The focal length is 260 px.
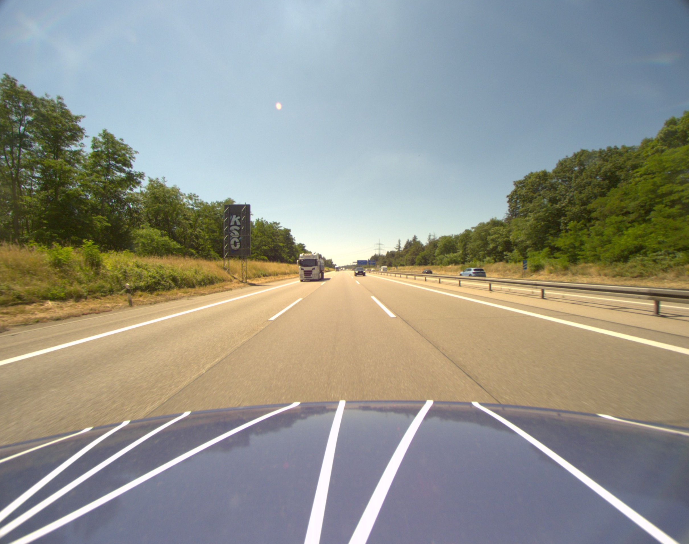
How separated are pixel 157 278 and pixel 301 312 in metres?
12.0

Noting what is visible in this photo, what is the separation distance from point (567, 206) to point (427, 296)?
49742 mm

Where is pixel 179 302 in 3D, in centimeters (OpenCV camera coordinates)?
(-934, 173, 1444)

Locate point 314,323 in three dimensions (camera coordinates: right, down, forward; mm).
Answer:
(-912, 1579, 7841)

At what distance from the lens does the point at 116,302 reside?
40.3 feet

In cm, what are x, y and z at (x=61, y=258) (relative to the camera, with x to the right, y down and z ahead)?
(-1328, -62, 1198)

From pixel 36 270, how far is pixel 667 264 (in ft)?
147

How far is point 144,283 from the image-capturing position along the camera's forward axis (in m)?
15.1

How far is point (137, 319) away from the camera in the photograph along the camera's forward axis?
9.58 metres

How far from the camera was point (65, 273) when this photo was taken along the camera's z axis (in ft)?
39.6

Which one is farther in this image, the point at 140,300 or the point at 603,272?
the point at 603,272

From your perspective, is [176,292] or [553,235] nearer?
[176,292]

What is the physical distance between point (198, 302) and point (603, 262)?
41266 millimetres

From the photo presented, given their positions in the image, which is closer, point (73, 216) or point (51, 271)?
point (51, 271)

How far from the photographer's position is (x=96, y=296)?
40.1ft

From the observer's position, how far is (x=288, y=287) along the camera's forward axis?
952 inches

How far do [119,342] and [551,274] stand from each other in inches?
1797

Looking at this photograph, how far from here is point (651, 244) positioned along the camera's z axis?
26.4 meters

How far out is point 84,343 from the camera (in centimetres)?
635

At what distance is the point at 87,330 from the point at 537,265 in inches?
1915

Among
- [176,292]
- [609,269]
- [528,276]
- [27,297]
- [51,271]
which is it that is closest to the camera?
[27,297]

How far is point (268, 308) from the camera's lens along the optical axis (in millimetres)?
11193

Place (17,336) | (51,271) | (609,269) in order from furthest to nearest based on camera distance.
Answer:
(609,269) → (51,271) → (17,336)
